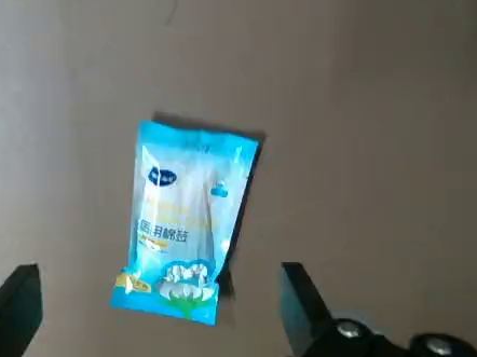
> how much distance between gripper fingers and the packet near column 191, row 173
It's 18.5 centimeters.
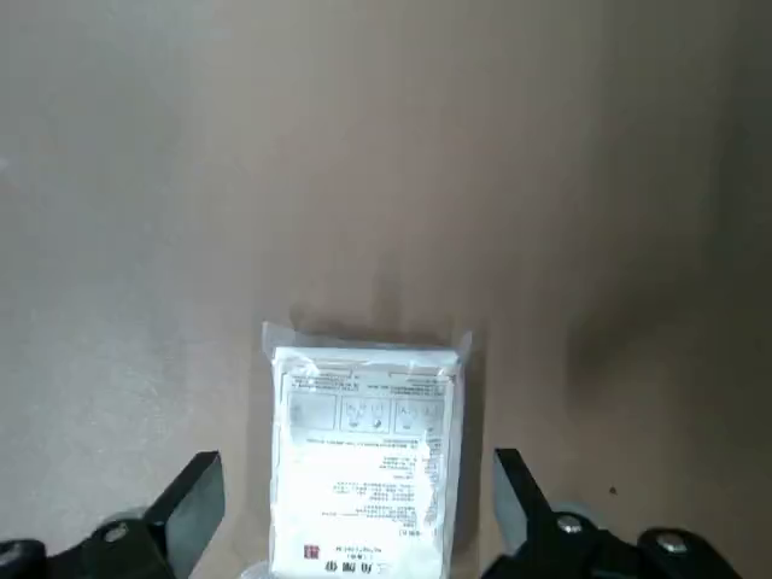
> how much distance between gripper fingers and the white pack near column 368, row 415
It's 2.9 centimeters.
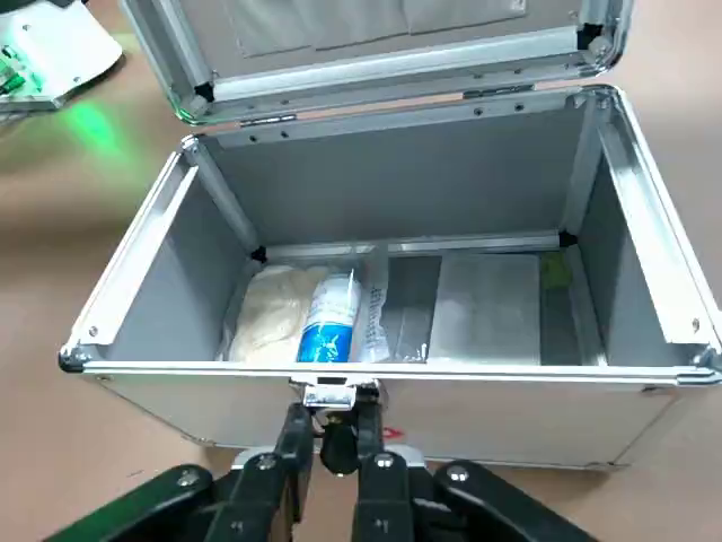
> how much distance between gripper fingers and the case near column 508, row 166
It's 18.5 centimeters.
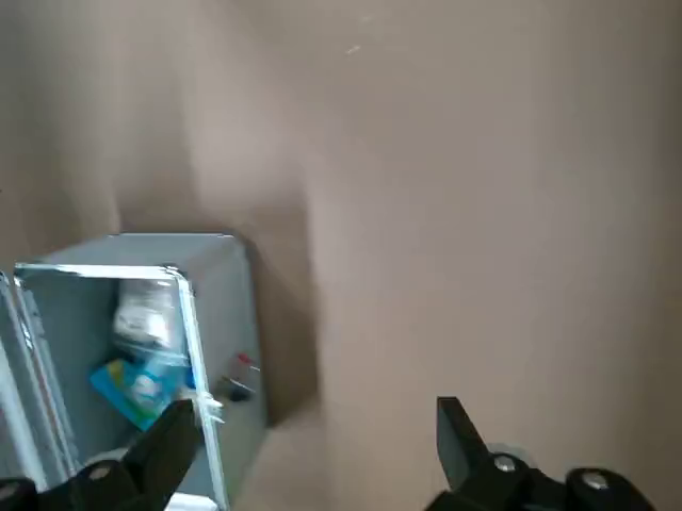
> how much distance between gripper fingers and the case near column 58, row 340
It's 33.7 centimeters.
